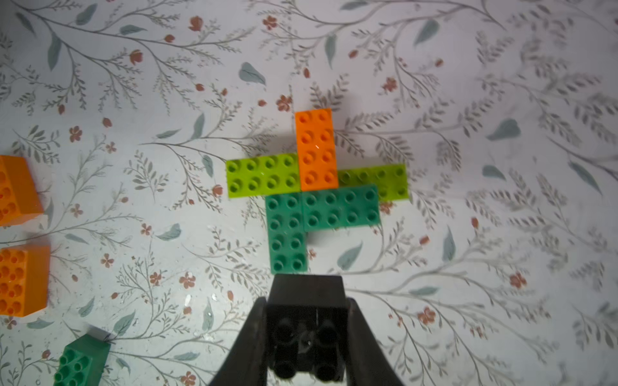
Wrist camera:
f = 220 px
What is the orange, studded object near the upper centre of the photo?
It is a rectangular toy building brick.
Give me the depth of the tabletop located at (134,84).
~23.9 centimetres
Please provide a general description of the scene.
Several studded toy bricks in orange, lime and green are arranged together on a pale surface printed with leaves and small flowers. Further orange and green bricks lie towards the left edge. A dark gripper at the bottom of the view appears to hold a dark studded brick.
need distance the spot at (552,163) to the spot at (111,145)
~46.1 centimetres
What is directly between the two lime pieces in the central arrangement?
An orange brick.
